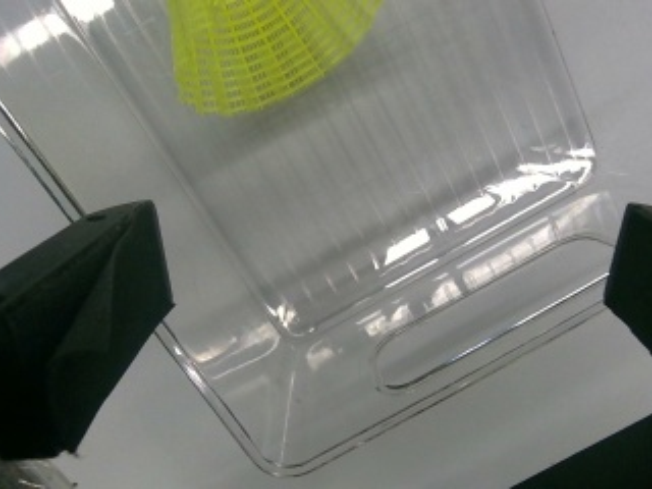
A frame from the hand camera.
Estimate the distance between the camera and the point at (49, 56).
It's 6.3 inches away.

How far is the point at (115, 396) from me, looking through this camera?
The point at (115, 396) sits about 7.7 inches away.

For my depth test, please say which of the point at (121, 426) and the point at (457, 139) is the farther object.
The point at (121, 426) is the more distant one.

